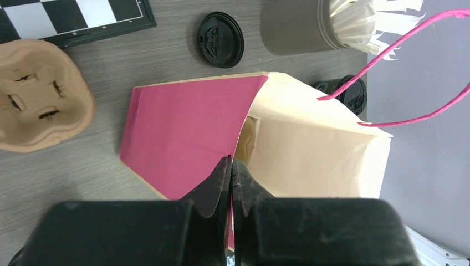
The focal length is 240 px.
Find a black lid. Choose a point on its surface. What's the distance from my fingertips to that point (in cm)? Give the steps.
Where the fingertips would meet: pixel (230, 163), depth: about 14.9 cm
Black lid: pixel (220, 45), depth: about 41.6 cm
Forward = object depth - fingertip depth = 41.6 - 14.9 = 26.7 cm
Right of the fingertips: about -2.2 cm
Down from the fingertips: about -17.2 cm
Total distance = sqrt(forward^2 + right^2 + down^2) = sqrt(26.7^2 + (-2.2)^2 + (-17.2)^2) = 31.8 cm
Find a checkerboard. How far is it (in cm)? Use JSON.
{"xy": [69, 22], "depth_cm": 29.1}
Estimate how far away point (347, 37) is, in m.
0.332
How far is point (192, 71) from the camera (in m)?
0.406
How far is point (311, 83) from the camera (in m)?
0.560
